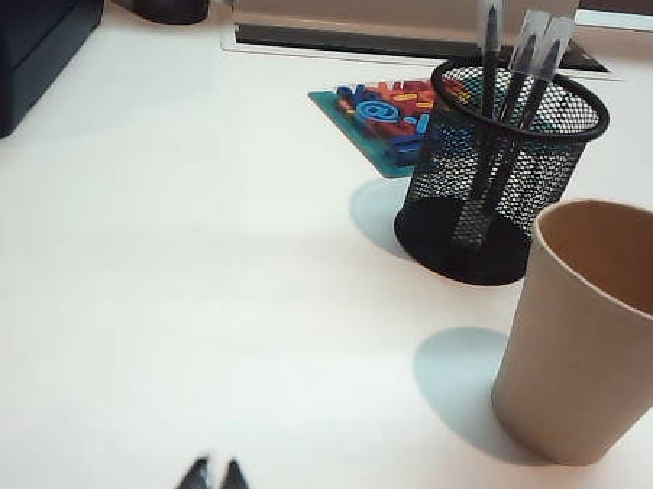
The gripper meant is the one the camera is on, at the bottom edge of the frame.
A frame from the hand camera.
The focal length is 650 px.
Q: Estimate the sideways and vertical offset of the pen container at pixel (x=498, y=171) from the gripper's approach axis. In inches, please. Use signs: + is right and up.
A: [4.6, -2.2]
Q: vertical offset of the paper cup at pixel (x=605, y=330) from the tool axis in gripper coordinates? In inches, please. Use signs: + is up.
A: -2.5
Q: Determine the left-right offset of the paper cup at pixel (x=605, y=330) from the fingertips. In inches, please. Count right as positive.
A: 4.7
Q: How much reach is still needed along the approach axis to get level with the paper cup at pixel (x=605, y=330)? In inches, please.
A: 4.6
